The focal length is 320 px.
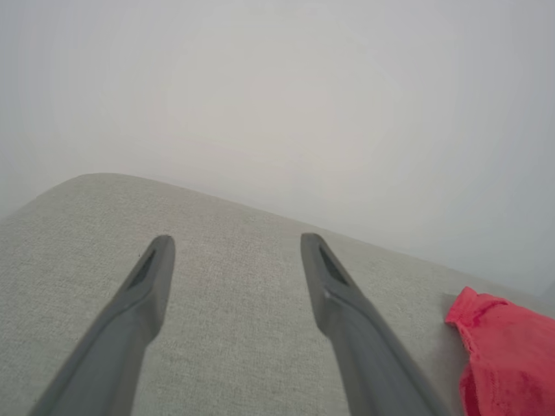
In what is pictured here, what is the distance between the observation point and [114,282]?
27.2 centimetres

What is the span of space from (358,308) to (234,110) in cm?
54.3

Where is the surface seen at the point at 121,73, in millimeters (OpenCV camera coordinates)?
(-279, -241, 527)

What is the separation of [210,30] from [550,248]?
86.4 cm

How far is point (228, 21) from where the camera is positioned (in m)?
0.500

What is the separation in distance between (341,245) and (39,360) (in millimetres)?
333

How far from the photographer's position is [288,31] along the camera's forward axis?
515mm

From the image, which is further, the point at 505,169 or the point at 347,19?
the point at 505,169

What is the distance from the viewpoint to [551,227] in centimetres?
74.0

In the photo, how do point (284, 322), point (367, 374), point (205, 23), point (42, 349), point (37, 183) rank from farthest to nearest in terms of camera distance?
point (37, 183) → point (205, 23) → point (284, 322) → point (42, 349) → point (367, 374)

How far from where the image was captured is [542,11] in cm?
52.9

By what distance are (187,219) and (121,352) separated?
0.328 metres

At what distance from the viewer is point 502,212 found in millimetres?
713

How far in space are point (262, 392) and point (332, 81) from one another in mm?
494

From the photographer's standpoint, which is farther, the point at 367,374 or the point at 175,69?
the point at 175,69

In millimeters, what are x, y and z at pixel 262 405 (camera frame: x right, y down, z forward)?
(-11, 138, 228)

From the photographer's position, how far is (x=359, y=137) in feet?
2.007

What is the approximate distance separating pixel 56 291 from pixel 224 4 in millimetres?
478

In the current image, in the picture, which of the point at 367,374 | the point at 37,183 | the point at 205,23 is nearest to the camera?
the point at 367,374

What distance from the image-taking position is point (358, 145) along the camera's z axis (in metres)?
0.619

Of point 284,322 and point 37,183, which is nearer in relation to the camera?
point 284,322

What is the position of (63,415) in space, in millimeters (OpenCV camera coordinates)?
(-36, 35, 50)

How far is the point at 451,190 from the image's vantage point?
2.231ft
